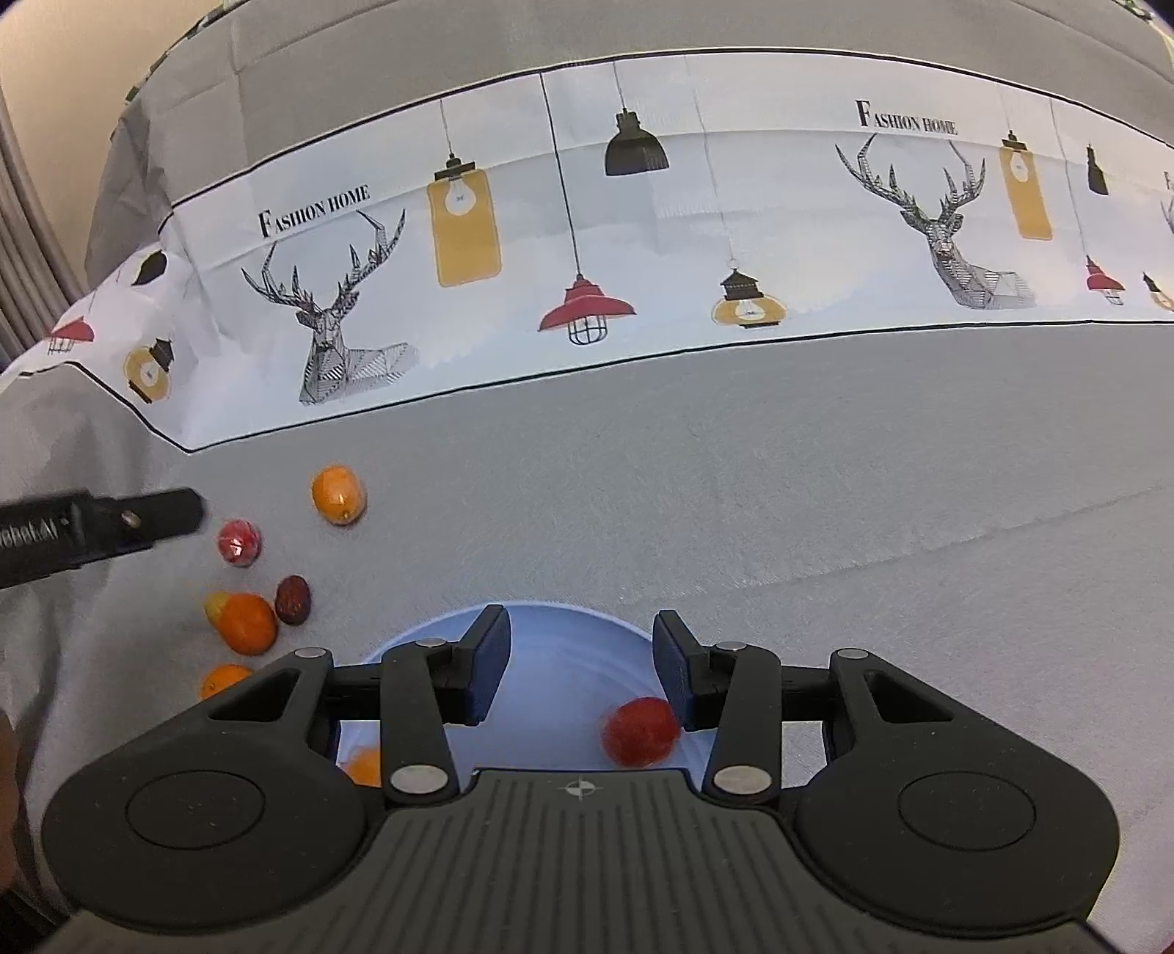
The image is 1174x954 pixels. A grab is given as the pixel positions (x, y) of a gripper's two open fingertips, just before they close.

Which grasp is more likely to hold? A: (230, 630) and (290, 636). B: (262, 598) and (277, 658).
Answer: B

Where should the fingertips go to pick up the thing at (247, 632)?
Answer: [[262, 591], [266, 677]]

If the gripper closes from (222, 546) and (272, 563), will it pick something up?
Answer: Yes

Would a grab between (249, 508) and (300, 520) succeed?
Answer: No

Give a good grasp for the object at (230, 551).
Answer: [[220, 564], [272, 540]]

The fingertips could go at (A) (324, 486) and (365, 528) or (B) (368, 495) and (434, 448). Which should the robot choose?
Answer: A

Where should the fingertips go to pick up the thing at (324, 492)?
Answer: [[313, 529], [377, 481]]

